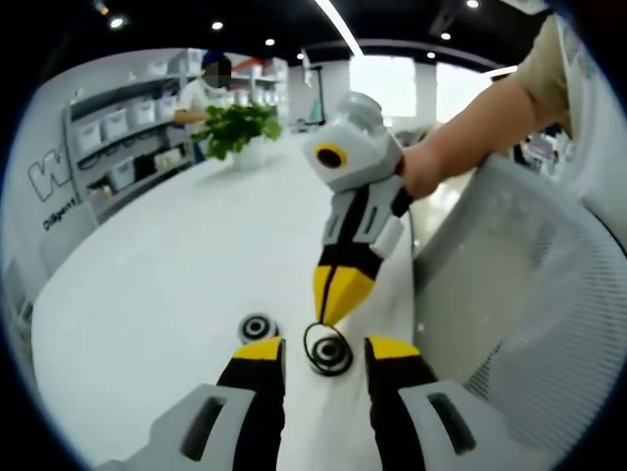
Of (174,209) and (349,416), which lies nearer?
(349,416)

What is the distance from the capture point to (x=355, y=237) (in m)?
0.165

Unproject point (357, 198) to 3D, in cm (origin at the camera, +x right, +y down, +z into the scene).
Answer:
(3.5, -4.1, 19.5)

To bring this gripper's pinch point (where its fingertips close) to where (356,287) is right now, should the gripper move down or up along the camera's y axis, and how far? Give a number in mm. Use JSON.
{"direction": "up", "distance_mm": 24}

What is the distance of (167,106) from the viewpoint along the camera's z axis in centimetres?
142.3

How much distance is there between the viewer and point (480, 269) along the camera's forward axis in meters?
0.198

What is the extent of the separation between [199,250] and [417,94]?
573.3 cm

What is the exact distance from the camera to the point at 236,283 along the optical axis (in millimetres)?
277

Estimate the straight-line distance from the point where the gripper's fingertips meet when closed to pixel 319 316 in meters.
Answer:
0.042

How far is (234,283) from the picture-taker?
0.906ft

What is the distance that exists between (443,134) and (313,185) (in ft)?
1.310

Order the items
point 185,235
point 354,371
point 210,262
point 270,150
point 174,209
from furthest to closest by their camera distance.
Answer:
point 270,150, point 174,209, point 185,235, point 210,262, point 354,371

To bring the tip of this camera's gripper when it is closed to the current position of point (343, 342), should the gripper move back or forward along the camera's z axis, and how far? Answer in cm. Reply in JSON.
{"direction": "forward", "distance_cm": 6.2}

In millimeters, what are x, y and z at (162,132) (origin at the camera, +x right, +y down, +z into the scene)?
(-2080, -1417, 1863)

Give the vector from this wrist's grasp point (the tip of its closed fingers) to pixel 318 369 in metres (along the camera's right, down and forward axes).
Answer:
(-0.005, 0.057, 0.047)

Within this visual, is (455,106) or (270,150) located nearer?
(270,150)

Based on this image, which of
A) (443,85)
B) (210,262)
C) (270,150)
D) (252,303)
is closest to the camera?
(252,303)

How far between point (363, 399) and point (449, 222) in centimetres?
23.9

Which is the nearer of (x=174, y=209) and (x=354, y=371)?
(x=354, y=371)

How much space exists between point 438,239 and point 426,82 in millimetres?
5744

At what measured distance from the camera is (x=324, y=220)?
40.0cm

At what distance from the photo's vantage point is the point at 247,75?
2565 mm

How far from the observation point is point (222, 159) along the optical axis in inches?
28.98

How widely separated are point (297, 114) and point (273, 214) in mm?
5204

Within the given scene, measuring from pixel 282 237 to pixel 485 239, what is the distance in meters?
0.314

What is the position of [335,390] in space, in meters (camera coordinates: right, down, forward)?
(0.014, 0.137, 0.156)

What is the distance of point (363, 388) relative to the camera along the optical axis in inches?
6.13
